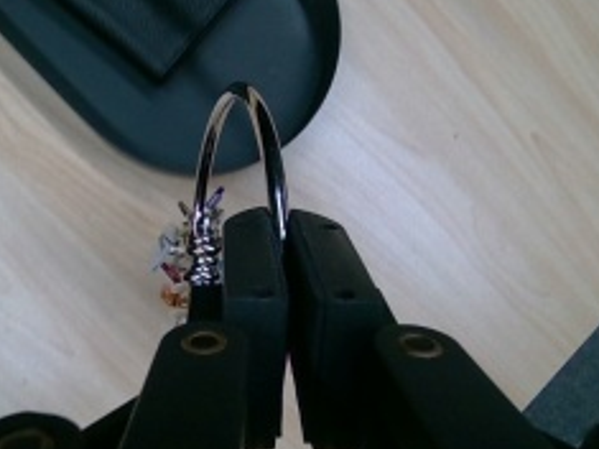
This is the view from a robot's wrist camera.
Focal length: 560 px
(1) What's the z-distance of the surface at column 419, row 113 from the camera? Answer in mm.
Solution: 351
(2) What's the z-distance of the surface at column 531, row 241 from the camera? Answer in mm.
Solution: 372
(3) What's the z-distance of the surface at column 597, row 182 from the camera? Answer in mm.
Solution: 385
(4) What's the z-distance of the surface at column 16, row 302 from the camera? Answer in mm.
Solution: 288
